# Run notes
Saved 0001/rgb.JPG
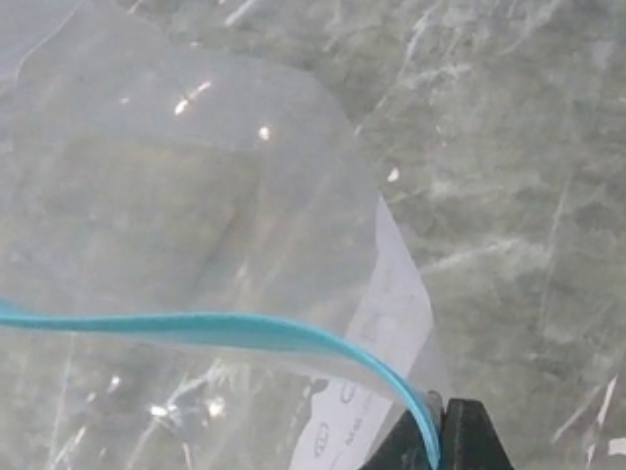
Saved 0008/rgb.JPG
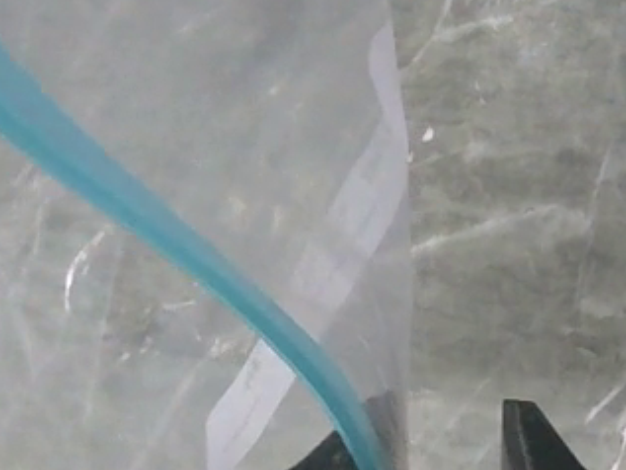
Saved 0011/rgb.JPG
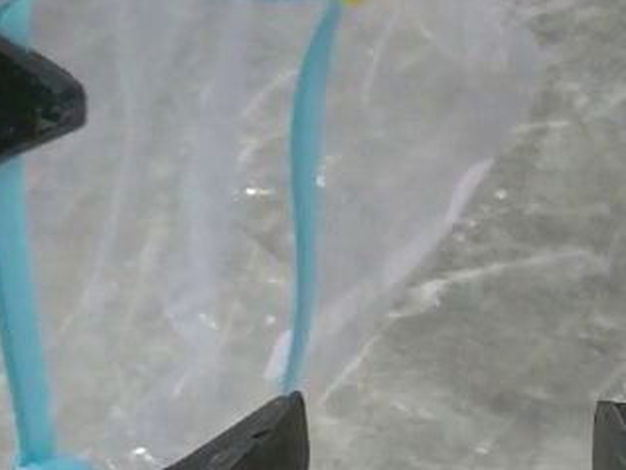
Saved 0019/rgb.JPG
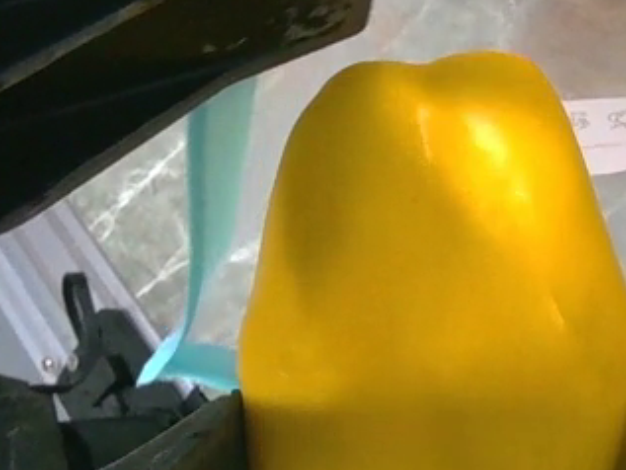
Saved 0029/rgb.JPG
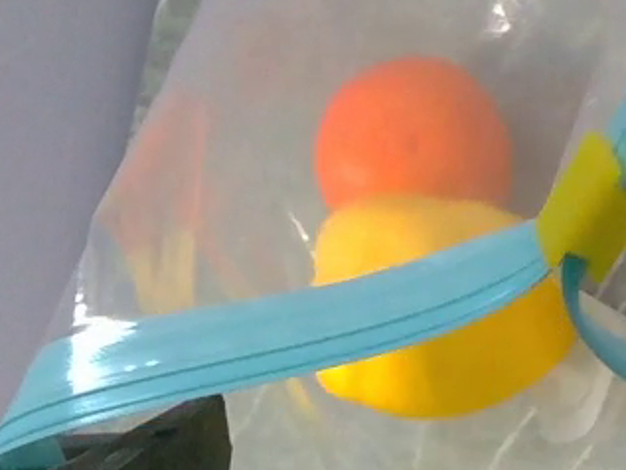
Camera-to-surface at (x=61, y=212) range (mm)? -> ~593mm
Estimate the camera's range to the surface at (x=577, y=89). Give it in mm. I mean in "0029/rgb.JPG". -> ~335mm
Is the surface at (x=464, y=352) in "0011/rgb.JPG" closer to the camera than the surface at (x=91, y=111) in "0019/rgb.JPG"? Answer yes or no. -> no
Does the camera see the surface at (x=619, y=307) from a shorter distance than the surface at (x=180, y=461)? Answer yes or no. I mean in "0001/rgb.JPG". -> yes
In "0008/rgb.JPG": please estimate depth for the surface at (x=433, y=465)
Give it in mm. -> ~286mm
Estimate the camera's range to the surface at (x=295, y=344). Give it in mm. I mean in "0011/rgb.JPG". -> ~453mm
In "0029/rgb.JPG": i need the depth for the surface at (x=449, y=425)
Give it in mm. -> ~371mm
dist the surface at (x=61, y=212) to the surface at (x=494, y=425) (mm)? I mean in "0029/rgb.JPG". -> ~347mm
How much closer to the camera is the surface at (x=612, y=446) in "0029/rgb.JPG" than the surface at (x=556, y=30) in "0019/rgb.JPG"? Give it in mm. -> 47mm
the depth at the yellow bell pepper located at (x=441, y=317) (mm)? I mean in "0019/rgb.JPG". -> ~128mm
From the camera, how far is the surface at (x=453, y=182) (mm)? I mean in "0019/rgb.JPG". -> ~132mm
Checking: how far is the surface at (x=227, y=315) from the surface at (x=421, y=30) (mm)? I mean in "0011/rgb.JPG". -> ~191mm
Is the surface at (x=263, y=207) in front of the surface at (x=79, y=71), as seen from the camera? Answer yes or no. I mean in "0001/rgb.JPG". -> yes
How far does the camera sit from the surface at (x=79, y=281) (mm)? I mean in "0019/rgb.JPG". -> ~526mm
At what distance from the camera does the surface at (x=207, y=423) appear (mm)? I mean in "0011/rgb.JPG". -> ~480mm
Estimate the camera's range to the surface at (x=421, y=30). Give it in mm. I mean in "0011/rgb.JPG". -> ~483mm
